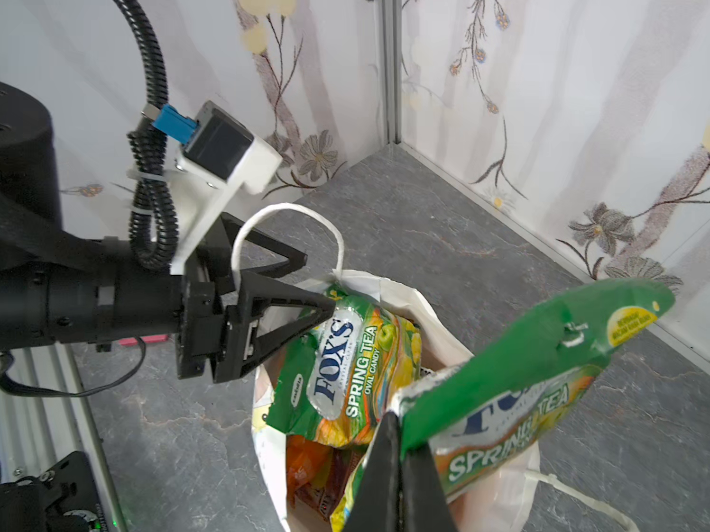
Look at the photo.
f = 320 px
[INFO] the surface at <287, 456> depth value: 22.9 cm
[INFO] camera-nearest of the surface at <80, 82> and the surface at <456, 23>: the surface at <80, 82>
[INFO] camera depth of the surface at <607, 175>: 44.0 cm
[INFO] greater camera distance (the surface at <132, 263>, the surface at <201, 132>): the surface at <132, 263>
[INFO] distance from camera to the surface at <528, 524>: 37.9 cm
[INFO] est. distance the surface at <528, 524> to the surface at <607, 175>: 46.4 cm
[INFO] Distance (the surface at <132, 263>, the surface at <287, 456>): 14.9 cm
